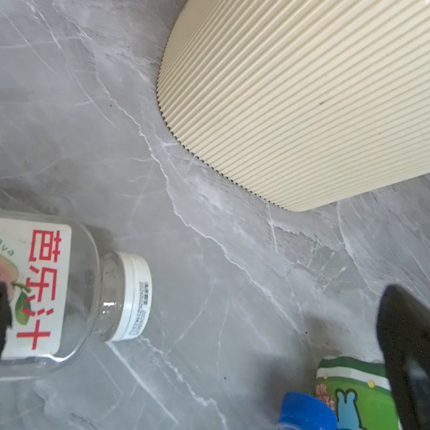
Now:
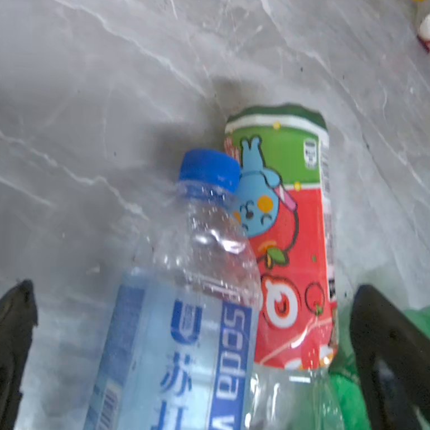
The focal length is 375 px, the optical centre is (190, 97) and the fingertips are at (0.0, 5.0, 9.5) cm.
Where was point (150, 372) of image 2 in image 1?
out of view
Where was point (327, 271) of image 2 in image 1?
out of view
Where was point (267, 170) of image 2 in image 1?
out of view
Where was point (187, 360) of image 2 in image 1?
out of view
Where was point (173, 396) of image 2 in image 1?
out of view
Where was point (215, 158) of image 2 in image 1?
[315, 405]
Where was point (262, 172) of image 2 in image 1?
out of view
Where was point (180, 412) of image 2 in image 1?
out of view
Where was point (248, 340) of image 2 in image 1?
out of view
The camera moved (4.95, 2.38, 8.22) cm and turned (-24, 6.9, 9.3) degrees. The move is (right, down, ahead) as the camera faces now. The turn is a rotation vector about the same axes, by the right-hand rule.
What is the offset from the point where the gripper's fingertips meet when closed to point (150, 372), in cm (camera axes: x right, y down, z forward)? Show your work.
In image 1: out of view, so can't triangulate
Depth by eye ≈ 13.9 cm
Right of the camera ≈ -1.5 cm
Down from the camera ≈ 9.6 cm
Offset = (right, down, depth) - fingertips = (-1.5, 9.6, 13.9) - (0.0, 5.0, 9.5) = (-1.5, 4.6, 4.4) cm
Between the fingers? no
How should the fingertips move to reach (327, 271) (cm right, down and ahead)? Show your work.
In image 1: out of view, so can't triangulate
Depth by eye ≈ 19.0 cm
Right of the camera ≈ 6.9 cm
Down from the camera ≈ 8.3 cm
Offset = (right, down, depth) - fingertips = (6.9, 8.3, 19.0) - (0.0, 5.0, 9.5) = (6.9, 3.3, 9.5) cm
Between the fingers? no
